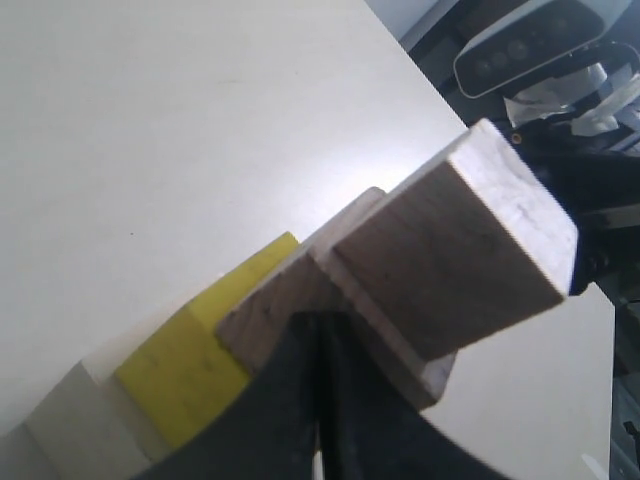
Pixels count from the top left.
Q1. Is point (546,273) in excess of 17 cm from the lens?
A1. No.

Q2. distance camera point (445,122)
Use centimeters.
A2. Roughly 78.7 cm from the viewpoint.

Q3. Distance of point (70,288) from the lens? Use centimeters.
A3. Roughly 27.1 cm from the viewpoint.

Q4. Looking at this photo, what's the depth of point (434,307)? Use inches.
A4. Approximately 4.5 in.

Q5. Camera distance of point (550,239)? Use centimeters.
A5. I'd estimate 10.9 cm.

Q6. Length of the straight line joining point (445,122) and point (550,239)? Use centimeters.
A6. Roughly 71.3 cm in a straight line.

